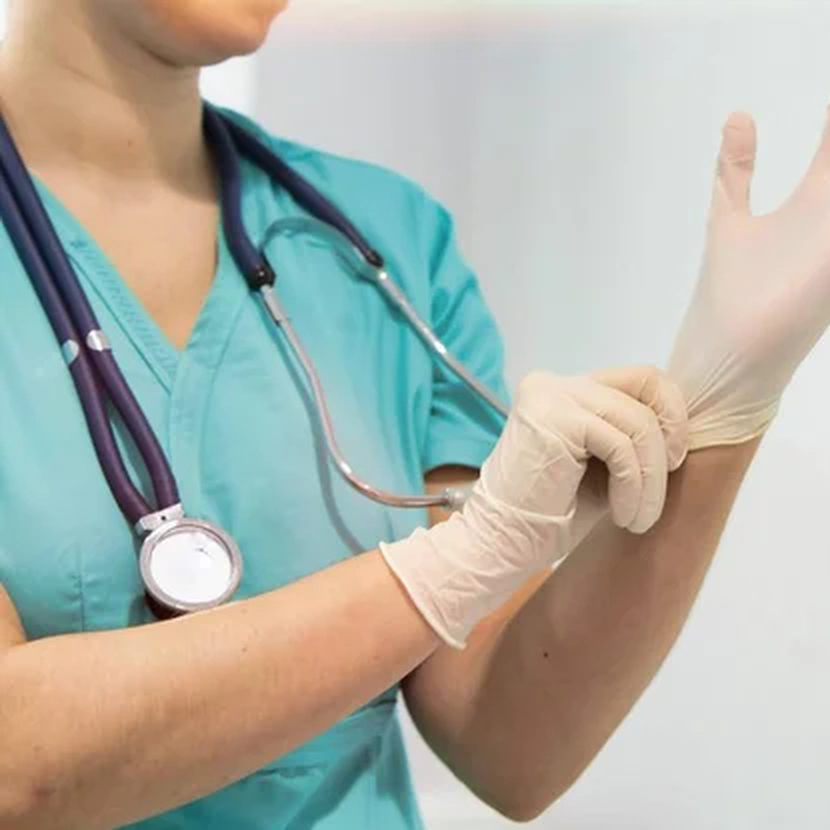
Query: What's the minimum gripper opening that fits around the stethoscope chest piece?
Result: Approximately 45 millimeters
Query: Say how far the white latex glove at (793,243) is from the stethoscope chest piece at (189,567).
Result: Approximately 308 millimeters
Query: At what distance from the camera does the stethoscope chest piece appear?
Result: Approximately 872 millimeters
